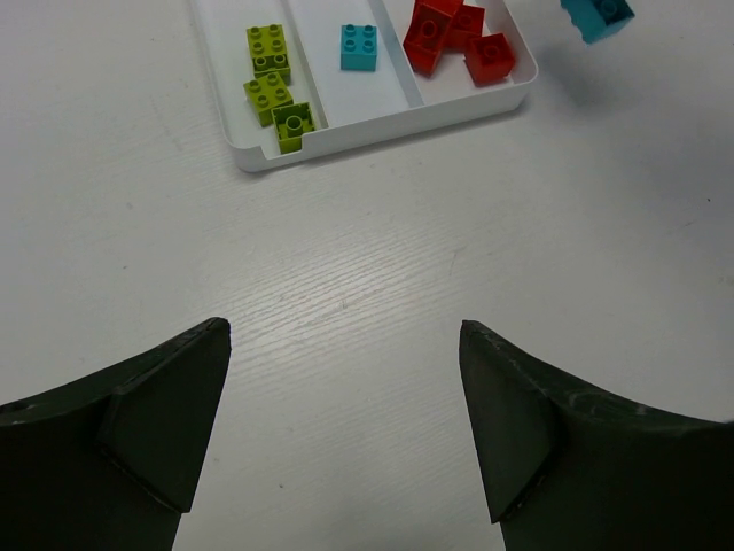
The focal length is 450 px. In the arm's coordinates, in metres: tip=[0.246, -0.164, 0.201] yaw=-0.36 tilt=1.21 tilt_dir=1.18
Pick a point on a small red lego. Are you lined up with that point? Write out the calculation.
Small red lego: at (490, 57)
Going straight down, the gripper lands at: (332, 385)
Offset right in the picture ≈ 0.130 m
Offset up in the picture ≈ 0.274 m
Picture right, in the arm's axes = (cos(yaw), sin(yaw)) = (cos(-0.36), sin(-0.36)) = (0.936, -0.352)
Picture up, in the arm's axes = (-sin(yaw), cos(yaw)) = (0.352, 0.936)
Move = offset right * picture right + offset up * picture up = 0.130 * (0.936, -0.352) + 0.274 * (0.352, 0.936) = (0.218, 0.211) m
New position = tip + move = (0.246, -0.164) + (0.218, 0.211) = (0.464, 0.047) m
Length of the move = sqrt(0.218^2 + 0.211^2) = 0.303 m
Lined up (within 0.02 m)? 0.303 >= 0.02, so no
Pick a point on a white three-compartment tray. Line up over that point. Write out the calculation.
White three-compartment tray: at (385, 103)
Going straight down, the gripper lands at: (332, 385)
Offset right in the picture ≈ 0.041 m
Offset up in the picture ≈ 0.242 m
Picture right, in the arm's axes = (cos(yaw), sin(yaw)) = (cos(-0.36), sin(-0.36)) = (0.936, -0.352)
Picture up, in the arm's axes = (-sin(yaw), cos(yaw)) = (0.352, 0.936)
Move = offset right * picture right + offset up * picture up = 0.041 * (0.936, -0.352) + 0.242 * (0.352, 0.936) = (0.124, 0.212) m
New position = tip + move = (0.246, -0.164) + (0.124, 0.212) = (0.370, 0.048) m
Length of the move = sqrt(0.124^2 + 0.212^2) = 0.246 m
Lined up before moving (within 0.02 m)? 0.246 >= 0.02, so no
